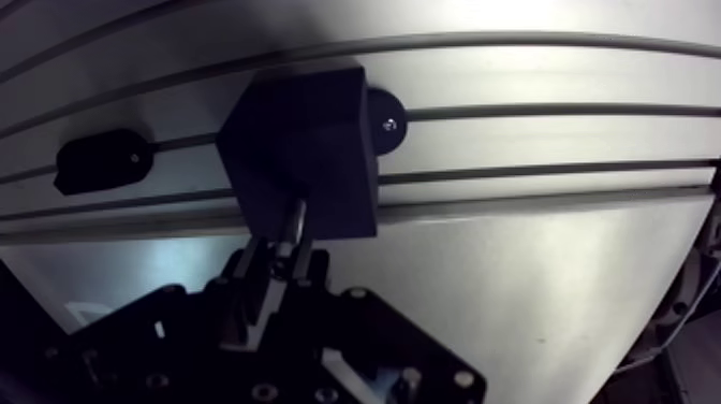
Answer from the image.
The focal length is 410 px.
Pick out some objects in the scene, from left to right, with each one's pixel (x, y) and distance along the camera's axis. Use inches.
- black plastic part: [115, 158], 10.9 in
- black plastic part: [287, 141], 7.7 in
- black plastic part: [386, 114], 9.7 in

